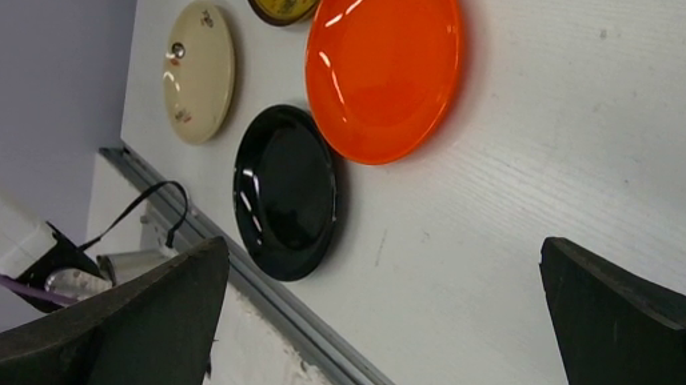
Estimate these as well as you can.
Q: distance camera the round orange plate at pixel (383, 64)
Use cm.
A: 37.2 cm
